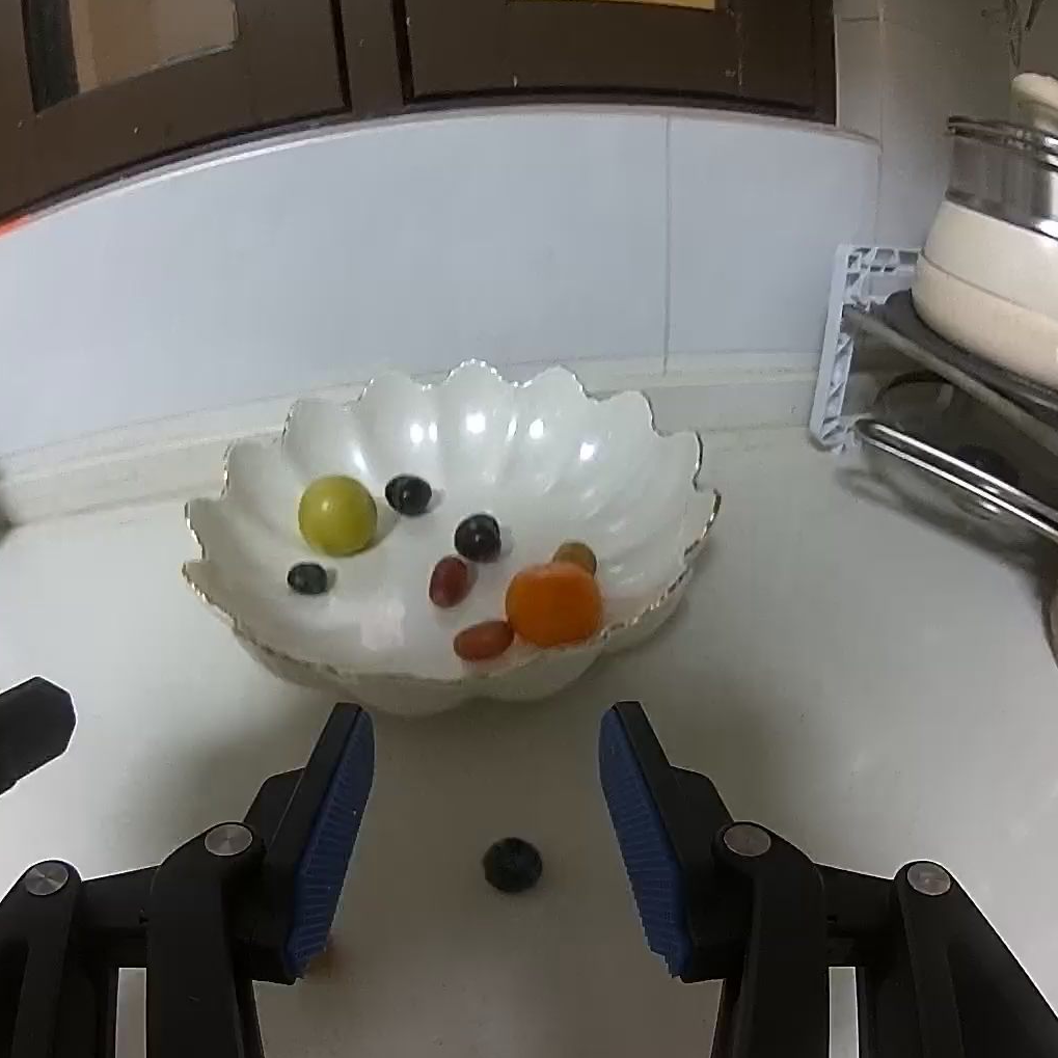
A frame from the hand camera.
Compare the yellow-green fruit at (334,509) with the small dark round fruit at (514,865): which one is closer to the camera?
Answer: The small dark round fruit
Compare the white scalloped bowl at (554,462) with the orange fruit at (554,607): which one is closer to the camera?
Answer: The orange fruit
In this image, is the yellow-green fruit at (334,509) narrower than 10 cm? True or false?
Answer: True
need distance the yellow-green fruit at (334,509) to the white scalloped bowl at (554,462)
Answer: 14.8 cm
